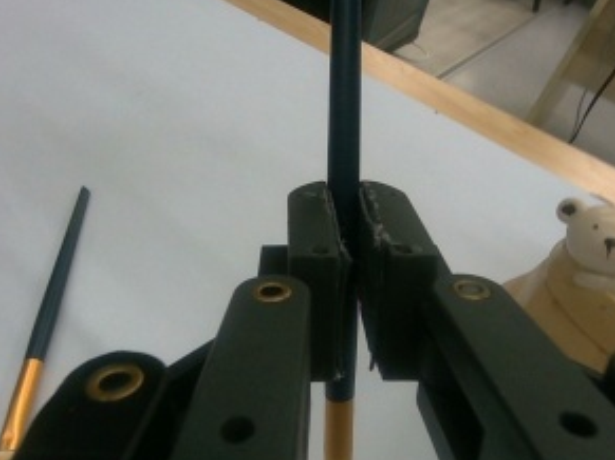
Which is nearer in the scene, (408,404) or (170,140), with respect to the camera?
(408,404)

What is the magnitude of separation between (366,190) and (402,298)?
0.034 m

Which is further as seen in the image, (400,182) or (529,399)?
(400,182)

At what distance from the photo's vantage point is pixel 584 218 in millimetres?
165

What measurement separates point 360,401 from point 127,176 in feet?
0.607

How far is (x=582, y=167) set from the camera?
410 mm

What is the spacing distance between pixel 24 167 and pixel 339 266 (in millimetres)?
252

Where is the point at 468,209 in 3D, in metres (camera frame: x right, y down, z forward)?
(0.108, -0.013, 0.309)

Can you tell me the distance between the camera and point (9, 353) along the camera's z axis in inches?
7.55

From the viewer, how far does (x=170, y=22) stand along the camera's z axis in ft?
1.369

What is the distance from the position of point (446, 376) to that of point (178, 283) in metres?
0.180

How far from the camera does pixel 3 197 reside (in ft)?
0.814

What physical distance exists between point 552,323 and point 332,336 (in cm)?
14.3

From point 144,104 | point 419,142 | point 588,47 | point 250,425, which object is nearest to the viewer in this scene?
point 250,425

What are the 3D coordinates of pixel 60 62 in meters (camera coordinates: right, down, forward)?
(-0.185, -0.126, 0.345)

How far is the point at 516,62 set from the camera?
2236mm

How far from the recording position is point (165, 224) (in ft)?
0.834

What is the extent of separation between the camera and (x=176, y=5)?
444 millimetres

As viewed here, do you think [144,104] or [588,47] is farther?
[588,47]

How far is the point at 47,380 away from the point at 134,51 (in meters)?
0.280

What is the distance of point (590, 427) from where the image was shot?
1.91 inches

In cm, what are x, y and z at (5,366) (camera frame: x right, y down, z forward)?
(-12.4, 5.6, 18.8)

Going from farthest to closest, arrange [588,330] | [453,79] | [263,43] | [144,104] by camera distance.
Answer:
[453,79] → [263,43] → [144,104] → [588,330]
